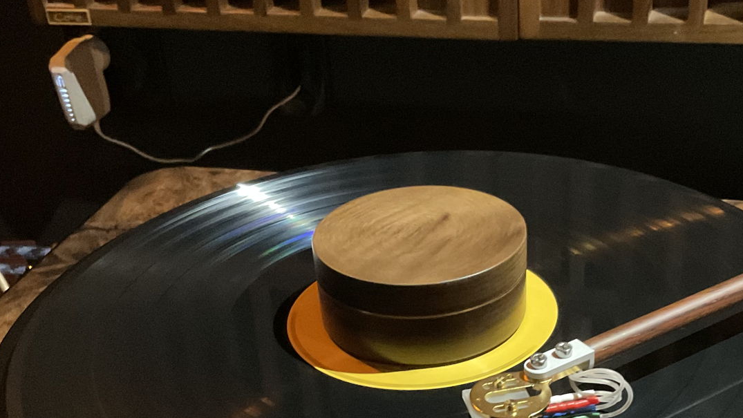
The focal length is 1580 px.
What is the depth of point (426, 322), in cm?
58.5
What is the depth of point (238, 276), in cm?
64.8
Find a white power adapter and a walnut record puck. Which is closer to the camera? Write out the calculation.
White power adapter: pixel (81, 79), depth ~ 87.5 cm
Walnut record puck: pixel (421, 275), depth ~ 58.2 cm
Depths: 58.2 < 87.5
Closer to the camera: walnut record puck
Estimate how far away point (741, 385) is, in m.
0.56
